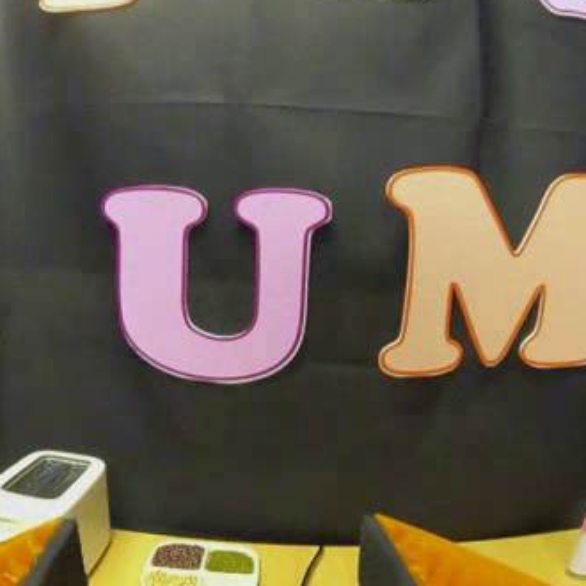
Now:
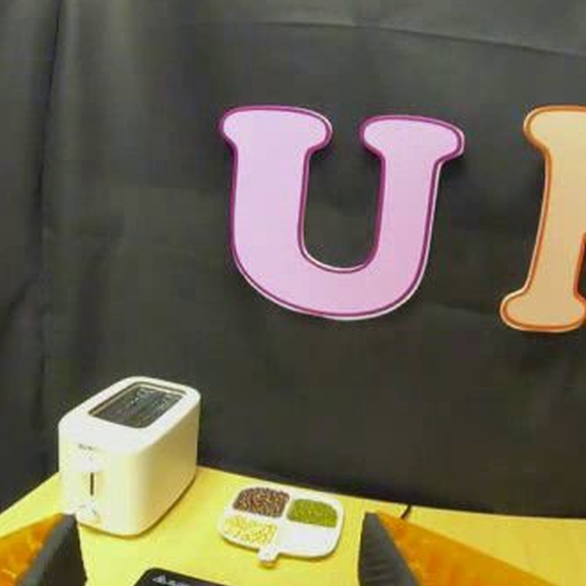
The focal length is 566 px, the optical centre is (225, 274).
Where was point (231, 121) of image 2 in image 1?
[112, 202]
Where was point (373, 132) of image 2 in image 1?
[246, 206]
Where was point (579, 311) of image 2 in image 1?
[454, 354]
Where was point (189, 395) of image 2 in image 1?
[94, 464]
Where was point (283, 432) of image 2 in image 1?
[188, 492]
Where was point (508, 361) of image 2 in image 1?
[393, 406]
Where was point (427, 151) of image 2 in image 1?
[297, 221]
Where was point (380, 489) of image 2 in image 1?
[289, 534]
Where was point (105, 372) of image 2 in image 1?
[10, 448]
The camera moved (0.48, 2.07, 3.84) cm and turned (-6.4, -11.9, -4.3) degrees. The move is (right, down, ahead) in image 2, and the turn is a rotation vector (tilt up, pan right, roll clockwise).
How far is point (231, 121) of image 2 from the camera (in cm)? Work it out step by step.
Same point in image 1: (112, 202)
Lens distortion: too large to triangulate
Depth: about 68.4 cm
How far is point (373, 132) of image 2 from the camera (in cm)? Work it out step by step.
Same point in image 1: (246, 206)
Lens distortion: too large to triangulate
Depth: about 63.0 cm
